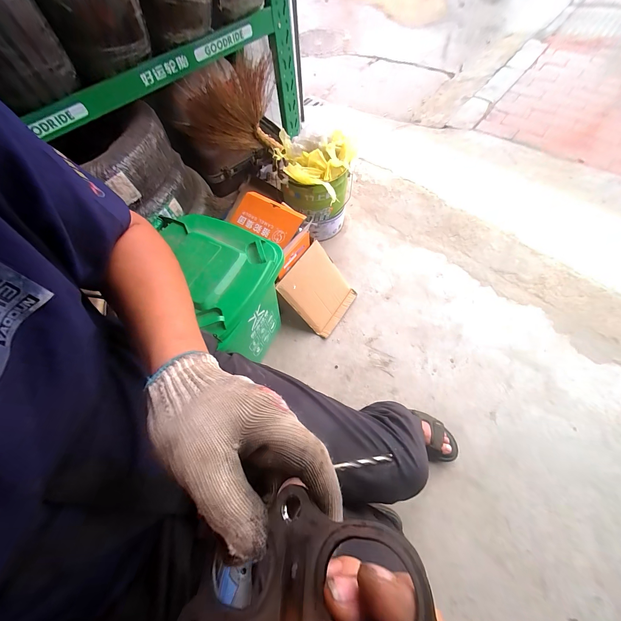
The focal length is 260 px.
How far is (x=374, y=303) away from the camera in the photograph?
1.084 metres

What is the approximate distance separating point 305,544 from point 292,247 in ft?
2.705

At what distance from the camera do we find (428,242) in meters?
1.217

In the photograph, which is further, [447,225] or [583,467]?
[447,225]

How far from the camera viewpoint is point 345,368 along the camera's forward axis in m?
0.970

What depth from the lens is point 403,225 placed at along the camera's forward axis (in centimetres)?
124.6

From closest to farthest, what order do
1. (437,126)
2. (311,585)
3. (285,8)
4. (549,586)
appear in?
(311,585) < (549,586) < (285,8) < (437,126)

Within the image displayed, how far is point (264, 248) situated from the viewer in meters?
0.672

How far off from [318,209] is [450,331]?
71.1 centimetres

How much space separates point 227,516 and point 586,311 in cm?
145.0

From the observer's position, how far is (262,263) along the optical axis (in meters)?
0.641

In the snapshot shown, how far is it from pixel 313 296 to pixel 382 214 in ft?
1.967

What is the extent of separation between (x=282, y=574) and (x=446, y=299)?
1117 mm

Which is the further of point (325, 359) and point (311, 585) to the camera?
point (325, 359)

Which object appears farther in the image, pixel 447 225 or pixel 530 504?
pixel 447 225

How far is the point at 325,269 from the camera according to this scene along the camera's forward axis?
3.470 feet

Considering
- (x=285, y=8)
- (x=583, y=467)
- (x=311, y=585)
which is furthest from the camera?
(x=285, y=8)

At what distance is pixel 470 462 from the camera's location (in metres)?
0.823

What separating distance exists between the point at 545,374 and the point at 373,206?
3.197ft

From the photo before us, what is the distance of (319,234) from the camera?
1.211 meters

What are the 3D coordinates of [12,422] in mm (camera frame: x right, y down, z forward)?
(-191, 72, 169)

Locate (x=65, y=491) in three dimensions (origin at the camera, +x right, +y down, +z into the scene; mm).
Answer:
(-200, 148, 216)

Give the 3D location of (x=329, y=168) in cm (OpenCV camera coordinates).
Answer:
(7.0, -52.9, 98.4)
